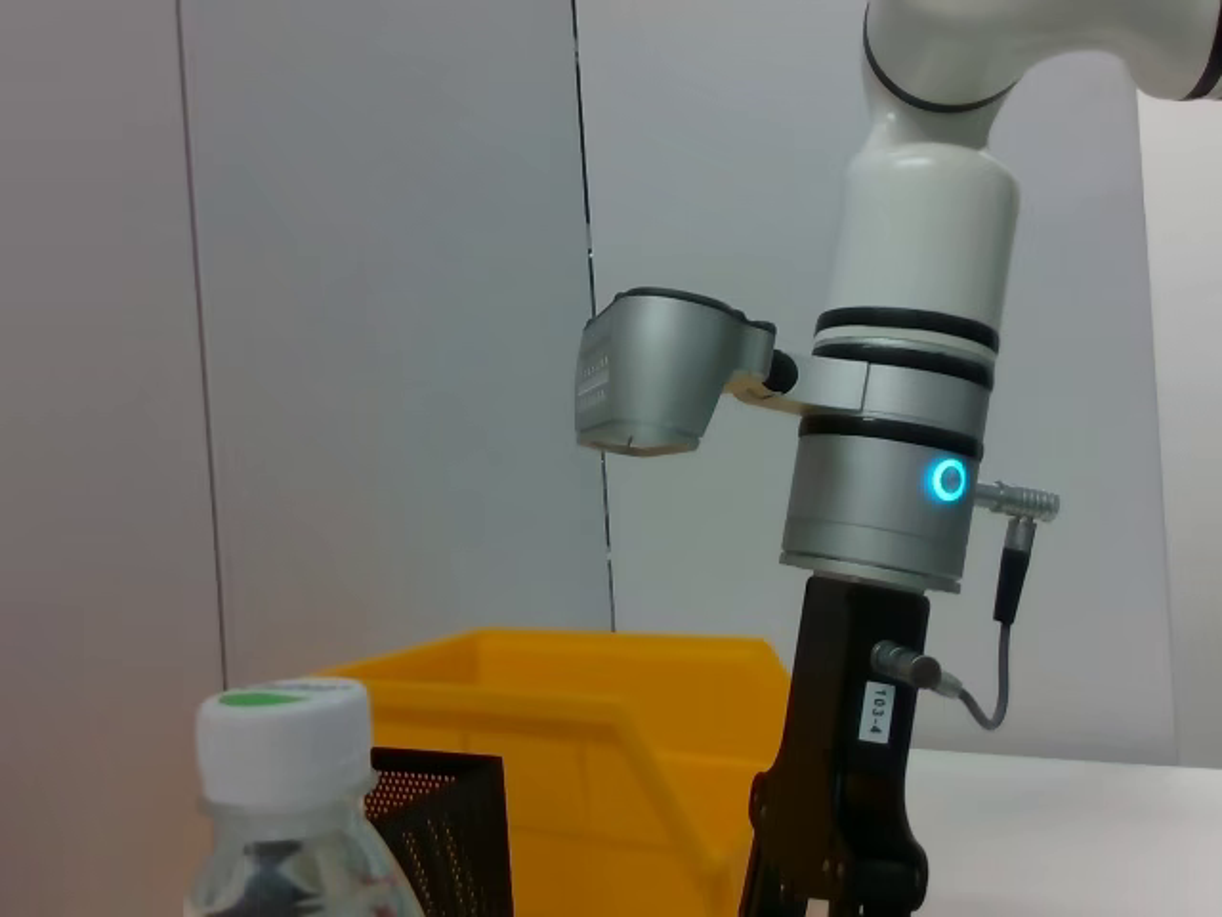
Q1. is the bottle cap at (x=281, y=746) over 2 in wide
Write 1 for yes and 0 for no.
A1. 0

